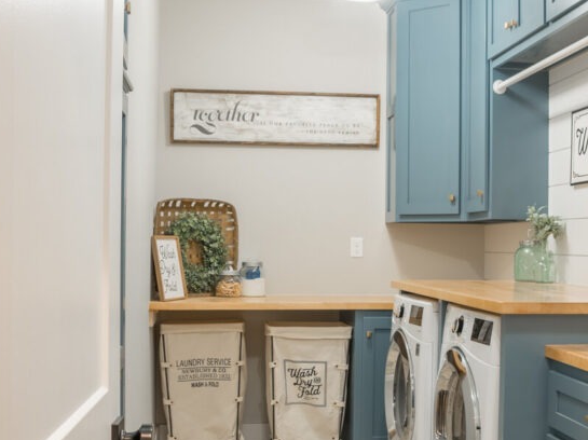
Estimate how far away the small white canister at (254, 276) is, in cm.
425.0
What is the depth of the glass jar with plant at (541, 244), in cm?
340.0
